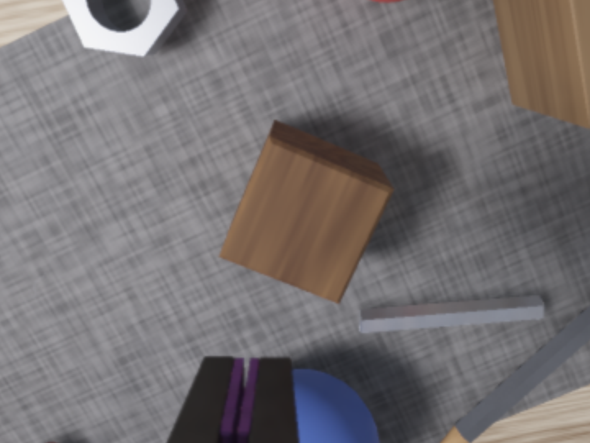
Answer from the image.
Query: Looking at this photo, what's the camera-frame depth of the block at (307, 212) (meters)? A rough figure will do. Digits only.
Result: 0.18
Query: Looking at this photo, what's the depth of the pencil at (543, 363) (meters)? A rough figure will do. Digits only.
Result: 0.23
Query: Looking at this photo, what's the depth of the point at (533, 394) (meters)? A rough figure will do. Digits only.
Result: 0.24
